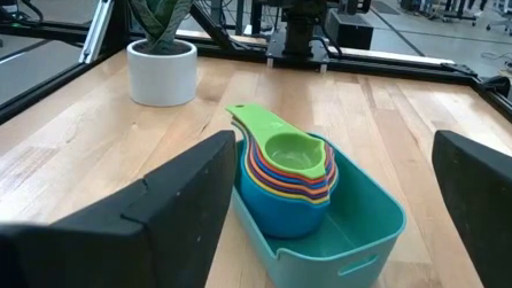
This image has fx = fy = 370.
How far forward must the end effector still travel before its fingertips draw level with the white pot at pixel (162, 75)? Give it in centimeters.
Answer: 38.1 cm.
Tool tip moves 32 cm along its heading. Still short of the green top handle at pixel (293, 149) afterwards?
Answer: No.
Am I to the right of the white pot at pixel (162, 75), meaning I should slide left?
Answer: Yes.
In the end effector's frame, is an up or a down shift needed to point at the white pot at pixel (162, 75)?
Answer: Down.
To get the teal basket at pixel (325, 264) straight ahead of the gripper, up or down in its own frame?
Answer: Down.
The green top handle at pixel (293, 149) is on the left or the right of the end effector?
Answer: Left.
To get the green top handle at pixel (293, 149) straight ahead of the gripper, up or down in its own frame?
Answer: Down.
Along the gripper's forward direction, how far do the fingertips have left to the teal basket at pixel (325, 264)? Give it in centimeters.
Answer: 7.9 cm.
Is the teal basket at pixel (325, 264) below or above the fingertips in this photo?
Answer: Below.
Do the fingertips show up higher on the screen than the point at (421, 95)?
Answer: No.
